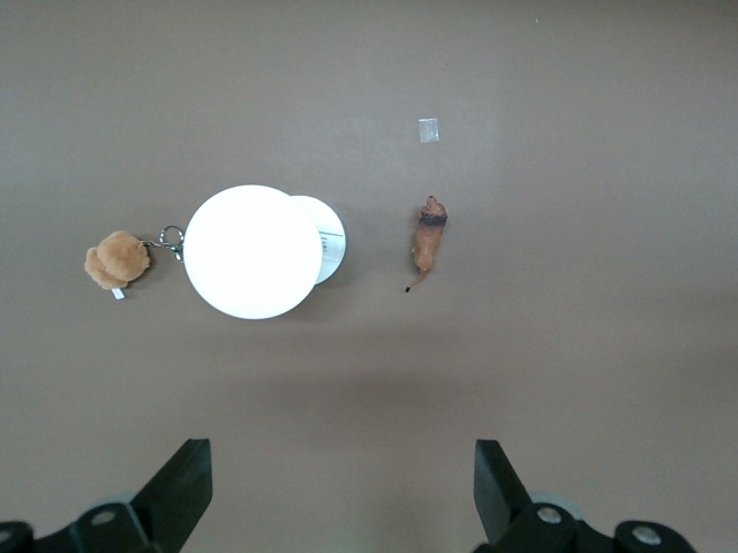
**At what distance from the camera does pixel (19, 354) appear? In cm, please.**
Depth: 62.0 cm.

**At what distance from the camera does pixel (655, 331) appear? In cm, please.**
Depth: 62.7 cm.

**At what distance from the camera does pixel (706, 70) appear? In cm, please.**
Depth: 58.2 cm.

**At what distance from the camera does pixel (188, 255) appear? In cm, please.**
Depth: 38.3 cm.

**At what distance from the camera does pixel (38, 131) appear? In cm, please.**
Depth: 58.2 cm.

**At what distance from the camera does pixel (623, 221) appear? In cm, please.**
Depth: 60.7 cm.

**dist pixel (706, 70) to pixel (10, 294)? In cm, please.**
It's about 98.0 cm.

